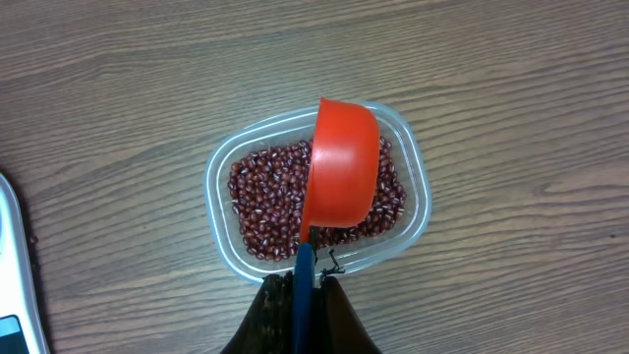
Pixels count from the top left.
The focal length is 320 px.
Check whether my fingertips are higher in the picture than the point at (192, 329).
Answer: Yes.
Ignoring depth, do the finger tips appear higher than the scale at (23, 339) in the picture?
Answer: Yes.
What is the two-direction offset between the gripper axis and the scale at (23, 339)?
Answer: It's 241 millimetres to the left and 163 millimetres down in the gripper's frame.
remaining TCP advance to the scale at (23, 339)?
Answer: The scale at (23, 339): 110 millimetres.
